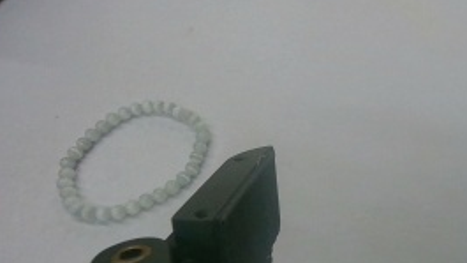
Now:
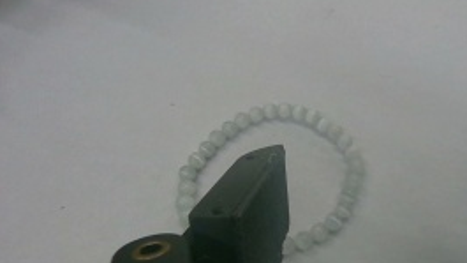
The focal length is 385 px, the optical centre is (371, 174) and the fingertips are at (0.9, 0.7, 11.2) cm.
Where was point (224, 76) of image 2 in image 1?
[99, 89]
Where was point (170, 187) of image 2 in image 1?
[52, 175]
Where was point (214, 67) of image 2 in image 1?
[90, 84]
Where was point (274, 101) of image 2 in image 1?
[138, 100]
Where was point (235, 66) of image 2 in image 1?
[108, 80]
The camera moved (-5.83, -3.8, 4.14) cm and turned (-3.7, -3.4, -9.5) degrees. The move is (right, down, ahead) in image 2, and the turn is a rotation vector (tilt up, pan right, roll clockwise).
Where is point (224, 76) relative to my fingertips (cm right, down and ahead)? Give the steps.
Match in image 1: (99, 89)
Lens distortion: small
Corrected for the turn = (99, 89) rotated by (3.7, 3.4, 9.5) degrees = (146, 25)
Shift in x = 146 - 224 = -78 px
Pixels from centre = 146 - 371 = -225 px
Depth = (focal length * move right - pixels from centre * move ahead) / shift = (385 * (-5.83) - (-225) * 4.14) / (-78) = (-2244.55 - (-931.5)) / (-78) = -1313.05 / (-78) = 16.8 cm
Right of the camera = (x - centre x) * depth / focal length = (224 - 371) * 16.8 / 385 = -6.4 cm
Down from the camera = (y - centre y) * depth / focal length = (76 - 174) * 16.8 / 385 = -4.3 cm
From the fingertips = (right, down, depth) - fingertips = (-6.4, -4.3, 16.8) - (0.9, 0.7, 11.2) = (-7.3, -5.0, 5.6) cm
Would closing now pinch that exact spot? no
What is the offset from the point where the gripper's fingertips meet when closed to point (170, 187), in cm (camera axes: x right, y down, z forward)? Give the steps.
Match in image 1: (52, 175)
Lens distortion: small
Corrected for the turn = (52, 175) rotated by (3.7, 3.4, 9.5) degrees = (93, 102)
Shift in y = 102 - 187 = -85 px
Pixels from centre = 102 - 174 = -72 px
Depth = (focal length * move down - pixels from centre * move ahead) / shift = (385 * (-3.8) - (-72) * 4.14) / (-85) = (-1463 - (-298.08)) / (-85) = -1164.92 / (-85) = 13.7 cm
Right of the camera = (x - centre x) * depth / focal length = (170 - 371) * 13.7 / 385 = -7.2 cm
Down from the camera = (y - centre y) * depth / focal length = (187 - 174) * 13.7 / 385 = 0.5 cm
From the fingertips = (right, down, depth) - fingertips = (-7.2, 0.5, 13.7) - (0.9, 0.7, 11.2) = (-8.1, -0.2, 2.5) cm
Would closing now pinch that exact spot? no
